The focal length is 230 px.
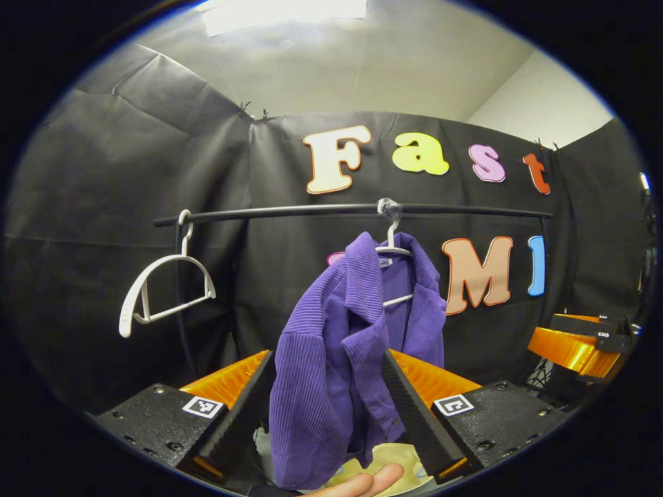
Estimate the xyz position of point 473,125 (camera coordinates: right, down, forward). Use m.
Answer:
(0.681, -0.673, 0.733)

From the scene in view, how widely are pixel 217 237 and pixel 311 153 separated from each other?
0.489 metres

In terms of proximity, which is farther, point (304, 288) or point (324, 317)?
point (304, 288)

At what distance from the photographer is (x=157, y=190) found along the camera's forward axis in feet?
1.243

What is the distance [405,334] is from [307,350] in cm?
24.0

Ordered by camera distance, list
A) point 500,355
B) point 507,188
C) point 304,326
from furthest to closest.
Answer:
point 507,188
point 500,355
point 304,326

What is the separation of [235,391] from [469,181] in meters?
0.907

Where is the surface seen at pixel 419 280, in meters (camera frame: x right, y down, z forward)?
(0.144, 0.059, 0.338)

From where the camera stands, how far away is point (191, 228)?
1.117ft

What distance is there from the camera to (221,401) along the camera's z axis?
0.227ft

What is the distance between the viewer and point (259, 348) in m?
0.684

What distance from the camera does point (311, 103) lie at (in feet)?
4.928

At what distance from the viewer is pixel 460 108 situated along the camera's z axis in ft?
4.175

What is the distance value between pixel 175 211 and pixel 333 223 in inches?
18.90

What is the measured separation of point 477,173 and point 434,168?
195 mm

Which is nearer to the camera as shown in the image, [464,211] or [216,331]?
[464,211]

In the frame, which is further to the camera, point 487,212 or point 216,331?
point 216,331

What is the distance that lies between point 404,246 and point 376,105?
1.793 m

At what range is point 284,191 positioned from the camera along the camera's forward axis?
0.750m

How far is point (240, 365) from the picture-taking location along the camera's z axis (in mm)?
111

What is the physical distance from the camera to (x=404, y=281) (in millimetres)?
360

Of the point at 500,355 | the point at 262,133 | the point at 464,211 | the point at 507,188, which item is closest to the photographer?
the point at 464,211

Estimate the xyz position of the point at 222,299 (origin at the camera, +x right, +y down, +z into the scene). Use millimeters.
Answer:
(-354, 187, 640)
